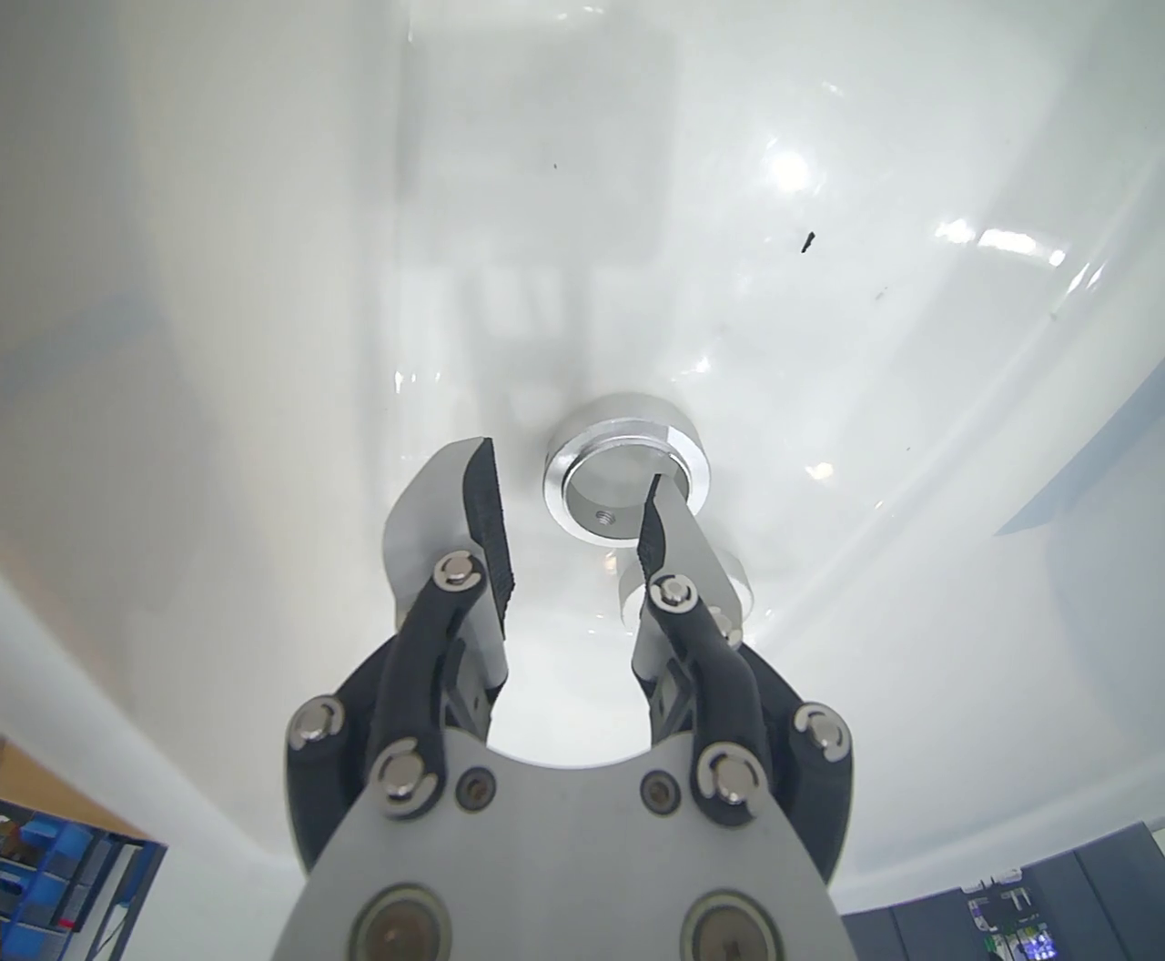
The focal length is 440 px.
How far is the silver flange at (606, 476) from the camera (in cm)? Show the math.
Actual size ≈ 4.9 cm
Edge pixels: (548, 506), (695, 431)
Size in pixels = √((695 − 548)² + (506 − 431)²) = 165 px
Distance from the camera = focal length × actual size ÷ size in pixels = 440 × 4.9 ÷ 165 = 13.1 cm
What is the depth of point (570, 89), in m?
0.083
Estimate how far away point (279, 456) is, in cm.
13.8
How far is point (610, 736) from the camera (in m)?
0.284
